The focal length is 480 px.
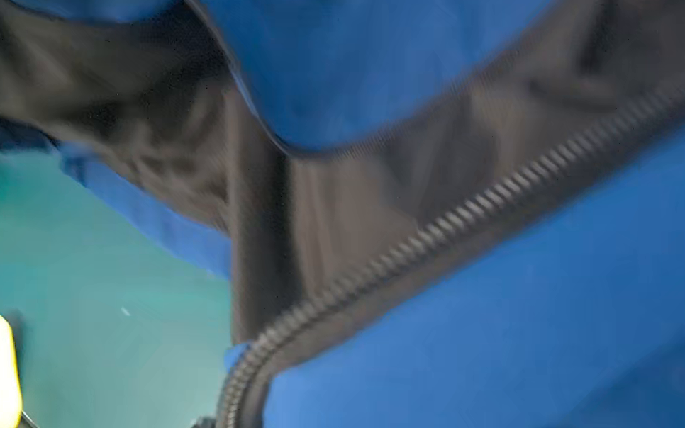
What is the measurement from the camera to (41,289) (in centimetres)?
34.8

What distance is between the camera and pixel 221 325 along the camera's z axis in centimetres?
27.4

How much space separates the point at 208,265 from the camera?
11.23 inches

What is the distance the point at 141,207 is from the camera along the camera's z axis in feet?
1.042

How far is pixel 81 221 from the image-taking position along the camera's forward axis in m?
0.352

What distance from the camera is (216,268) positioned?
282 mm

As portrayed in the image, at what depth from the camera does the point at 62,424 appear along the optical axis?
0.983 feet

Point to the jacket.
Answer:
(627,412)

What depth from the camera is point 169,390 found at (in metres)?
0.276
